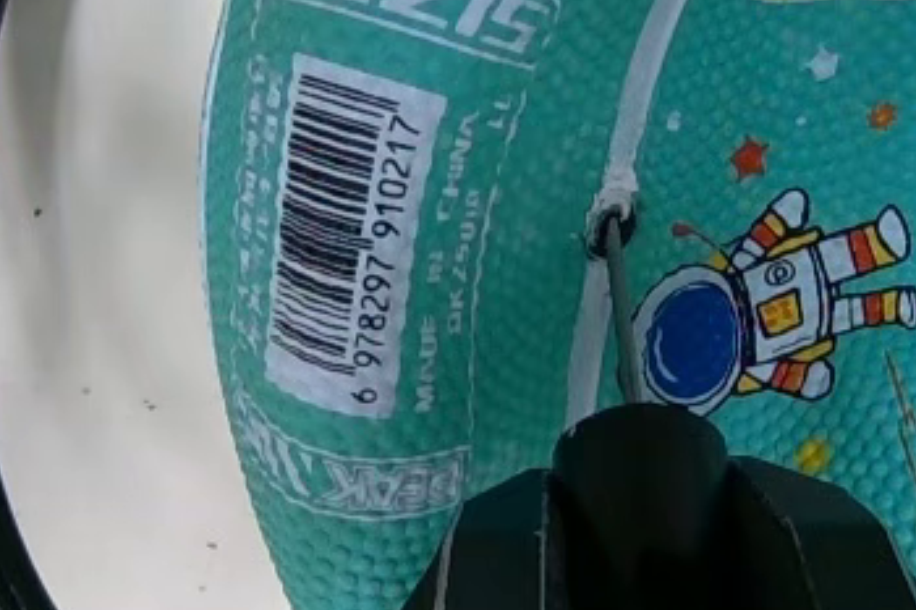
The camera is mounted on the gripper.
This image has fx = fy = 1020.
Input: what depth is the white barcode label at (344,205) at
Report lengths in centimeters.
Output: About 10.1 centimeters.
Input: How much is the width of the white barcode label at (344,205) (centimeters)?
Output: Just about 1.3 centimeters.
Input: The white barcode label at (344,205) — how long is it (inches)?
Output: Around 1.3 inches long.
